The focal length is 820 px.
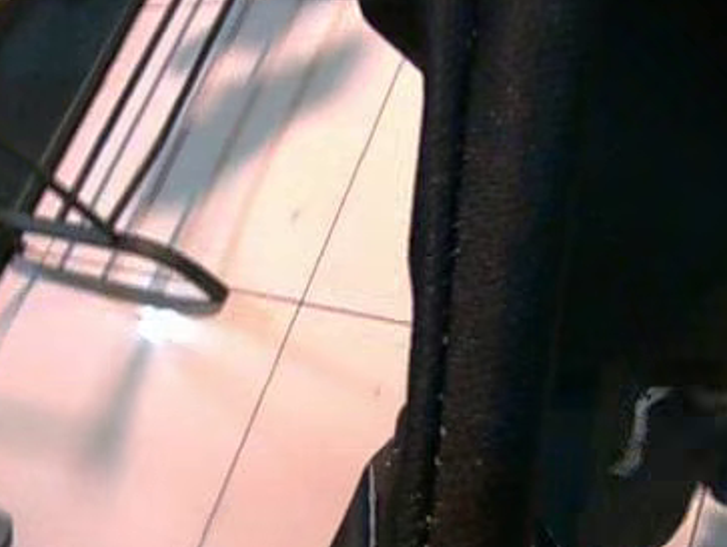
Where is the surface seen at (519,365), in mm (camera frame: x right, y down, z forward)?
(13, 8, 67)

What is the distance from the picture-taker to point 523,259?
6.8 centimetres

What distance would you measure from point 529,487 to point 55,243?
4.424 ft

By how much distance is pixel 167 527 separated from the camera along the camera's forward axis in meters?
0.996

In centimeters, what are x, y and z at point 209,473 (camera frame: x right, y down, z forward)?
(-19.6, 25.4, 100.8)

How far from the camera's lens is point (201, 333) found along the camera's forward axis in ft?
3.644

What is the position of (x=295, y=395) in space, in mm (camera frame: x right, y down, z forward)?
(-86, 154, 1010)

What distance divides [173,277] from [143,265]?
7.0cm

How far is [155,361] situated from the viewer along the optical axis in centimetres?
111.9

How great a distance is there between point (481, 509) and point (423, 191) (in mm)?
30

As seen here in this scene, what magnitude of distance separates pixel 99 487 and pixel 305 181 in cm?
50.9

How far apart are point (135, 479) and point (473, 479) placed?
1.059 m

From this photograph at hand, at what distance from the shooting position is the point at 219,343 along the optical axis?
1.092 meters

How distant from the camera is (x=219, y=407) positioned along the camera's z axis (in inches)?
41.21

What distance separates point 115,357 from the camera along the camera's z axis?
1.150m

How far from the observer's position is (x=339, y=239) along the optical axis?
109.8cm

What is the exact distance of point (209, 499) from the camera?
3.254 ft
